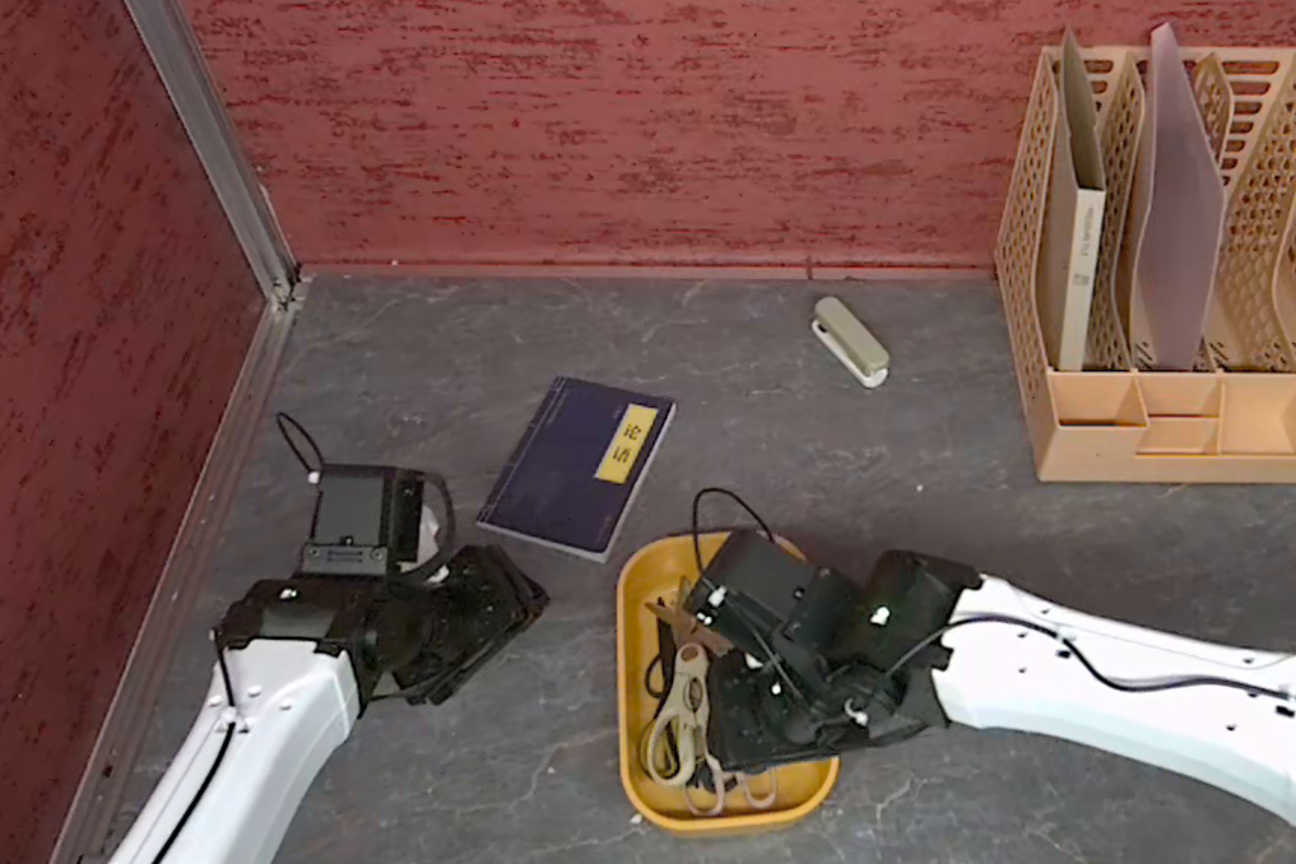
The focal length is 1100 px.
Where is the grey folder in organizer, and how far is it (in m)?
(1181, 238), 1.076 m
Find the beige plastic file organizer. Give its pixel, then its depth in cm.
(1181, 243), 107.4 cm
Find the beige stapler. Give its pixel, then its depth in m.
(835, 326), 1.148 m
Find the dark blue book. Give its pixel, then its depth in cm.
(569, 484), 104.6 cm
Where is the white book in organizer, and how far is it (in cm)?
(1080, 188), 88.0 cm
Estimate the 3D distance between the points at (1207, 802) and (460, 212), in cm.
92.6
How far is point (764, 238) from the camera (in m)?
1.242
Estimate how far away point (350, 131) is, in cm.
112.6
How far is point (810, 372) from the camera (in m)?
1.149
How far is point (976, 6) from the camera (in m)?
1.015
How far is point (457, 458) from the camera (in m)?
1.070
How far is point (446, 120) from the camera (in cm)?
111.9
